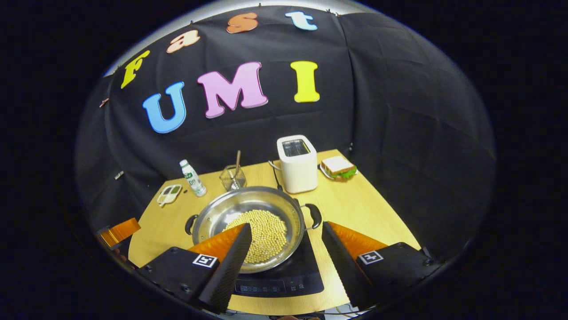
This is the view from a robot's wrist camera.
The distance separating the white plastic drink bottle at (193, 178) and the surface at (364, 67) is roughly one hundred twenty centimetres.
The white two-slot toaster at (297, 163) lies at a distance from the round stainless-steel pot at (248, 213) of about twenty-three centimetres.
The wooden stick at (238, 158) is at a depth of fifty-nine centimetres.
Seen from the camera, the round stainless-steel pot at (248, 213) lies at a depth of thirty-nine centimetres.
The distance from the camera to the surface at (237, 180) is fifty-five centimetres.
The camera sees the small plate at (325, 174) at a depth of fifty-six centimetres.
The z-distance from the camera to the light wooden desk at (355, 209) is thirty-nine centimetres.
